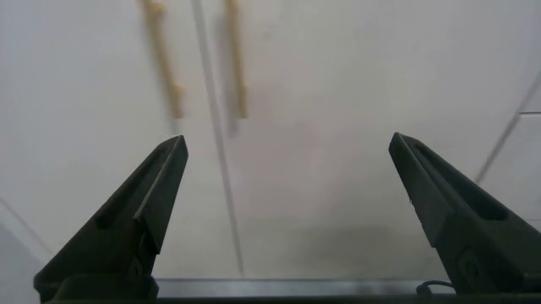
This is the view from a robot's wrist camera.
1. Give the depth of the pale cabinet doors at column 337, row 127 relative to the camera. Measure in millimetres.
361 millimetres
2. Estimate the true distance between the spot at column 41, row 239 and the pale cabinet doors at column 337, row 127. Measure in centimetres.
58 centimetres
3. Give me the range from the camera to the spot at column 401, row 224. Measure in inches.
20 inches
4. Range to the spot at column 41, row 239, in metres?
0.51 metres
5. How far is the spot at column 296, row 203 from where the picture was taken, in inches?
18 inches
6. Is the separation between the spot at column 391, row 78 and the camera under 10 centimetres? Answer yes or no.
no
